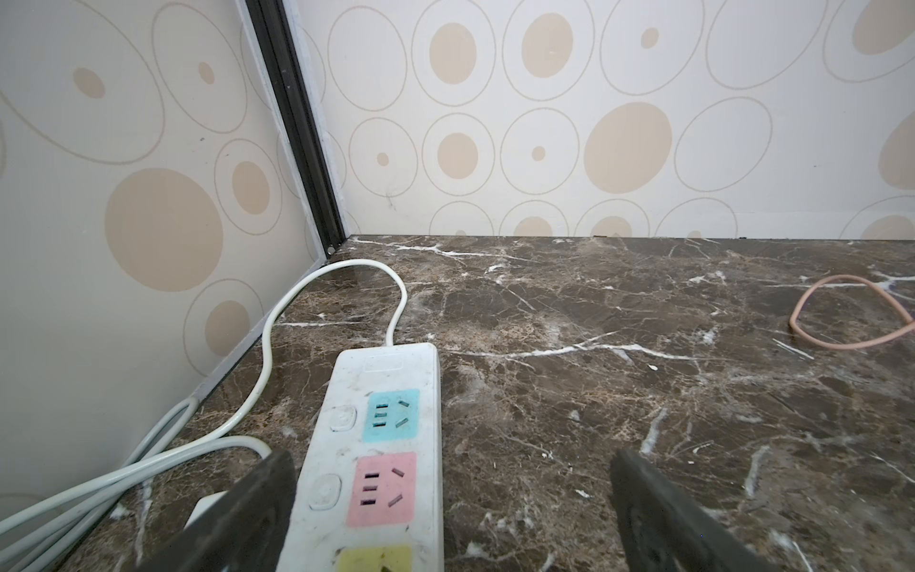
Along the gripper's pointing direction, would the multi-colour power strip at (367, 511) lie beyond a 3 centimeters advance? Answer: Yes.
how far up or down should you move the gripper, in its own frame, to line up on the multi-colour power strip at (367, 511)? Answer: 8.7 centimeters down.
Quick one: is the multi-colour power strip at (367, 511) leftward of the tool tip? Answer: Yes.
